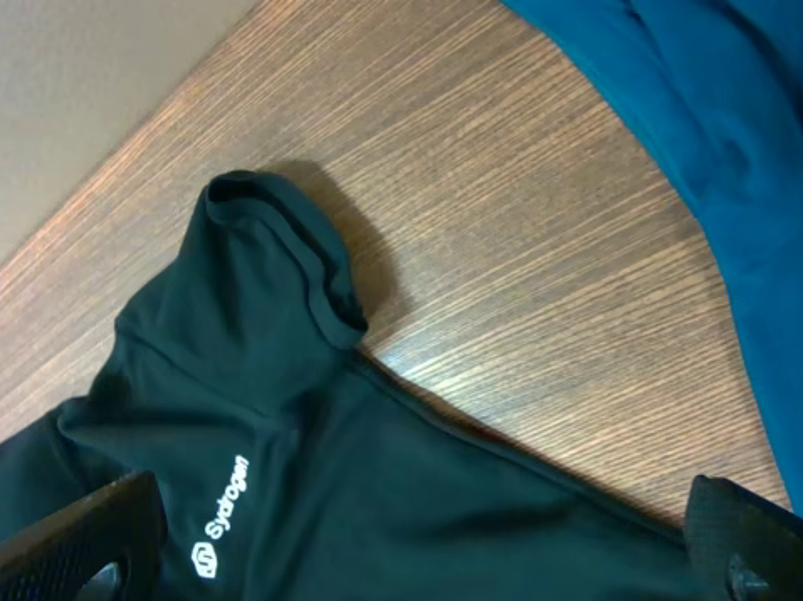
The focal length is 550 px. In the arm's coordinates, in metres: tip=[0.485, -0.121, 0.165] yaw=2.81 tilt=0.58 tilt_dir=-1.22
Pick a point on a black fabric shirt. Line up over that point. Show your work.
Black fabric shirt: pixel (343, 501)
Where the gripper would land: (578, 378)
Error right in the picture ≈ -0.131 m
Error up in the picture ≈ -0.078 m
Picture right, in the arm's axes = (cos(yaw), sin(yaw)) = (cos(2.81), sin(2.81)) = (-0.946, 0.326)
Picture up, in the arm's axes = (-sin(yaw), cos(yaw)) = (-0.326, -0.946)
Move = error right * picture right + error up * picture up = -0.131 * (-0.946, 0.326) + (-0.078) * (-0.326, -0.946) = (0.149, 0.031) m
Target = tip + move = (0.485, -0.121) + (0.149, 0.031) = (0.634, -0.090) m
Length of the move = sqrt(0.149^2 + 0.031^2) = 0.152 m
Already lined up (within 0.02 m)? 0.152 >= 0.02, so no
